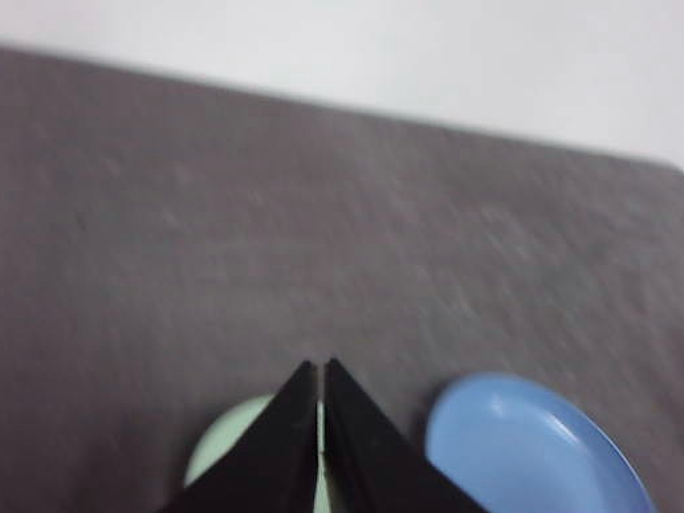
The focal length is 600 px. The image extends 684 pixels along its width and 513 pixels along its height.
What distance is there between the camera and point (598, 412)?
0.592 meters

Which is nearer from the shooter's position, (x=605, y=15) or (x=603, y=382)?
(x=603, y=382)

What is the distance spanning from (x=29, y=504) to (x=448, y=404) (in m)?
0.302

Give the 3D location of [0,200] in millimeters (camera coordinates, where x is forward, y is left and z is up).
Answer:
(493, 284, 46)

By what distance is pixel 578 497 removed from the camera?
49.8cm

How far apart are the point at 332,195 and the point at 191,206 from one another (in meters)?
0.170

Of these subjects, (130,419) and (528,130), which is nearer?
(130,419)

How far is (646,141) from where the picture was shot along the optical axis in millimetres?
1088

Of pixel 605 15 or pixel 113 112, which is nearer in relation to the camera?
pixel 113 112

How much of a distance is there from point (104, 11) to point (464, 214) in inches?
19.04

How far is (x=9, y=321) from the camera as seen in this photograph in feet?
1.385

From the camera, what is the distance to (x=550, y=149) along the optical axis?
1005mm

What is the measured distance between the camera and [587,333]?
0.676m

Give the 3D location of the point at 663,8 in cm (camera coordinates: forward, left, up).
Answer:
(88.5, -46.9, 36.2)

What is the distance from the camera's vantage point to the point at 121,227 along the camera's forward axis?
52.3 cm

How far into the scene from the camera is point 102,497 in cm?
36.6

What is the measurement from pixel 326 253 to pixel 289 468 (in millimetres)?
521
